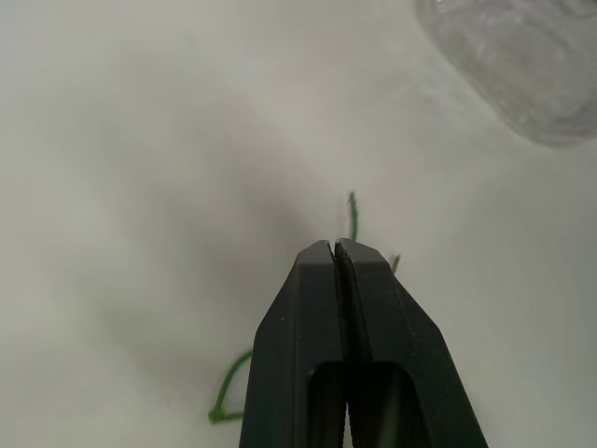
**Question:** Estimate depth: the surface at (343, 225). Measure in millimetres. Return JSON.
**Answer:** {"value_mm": 156}

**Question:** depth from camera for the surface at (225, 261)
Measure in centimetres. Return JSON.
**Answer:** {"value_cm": 14}

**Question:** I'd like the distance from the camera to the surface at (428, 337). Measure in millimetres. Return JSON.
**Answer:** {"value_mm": 63}

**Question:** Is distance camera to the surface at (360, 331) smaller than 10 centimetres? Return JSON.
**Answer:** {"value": true}

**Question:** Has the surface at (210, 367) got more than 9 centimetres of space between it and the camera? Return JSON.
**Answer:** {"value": true}

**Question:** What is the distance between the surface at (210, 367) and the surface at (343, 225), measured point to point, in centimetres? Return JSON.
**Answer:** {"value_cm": 8}

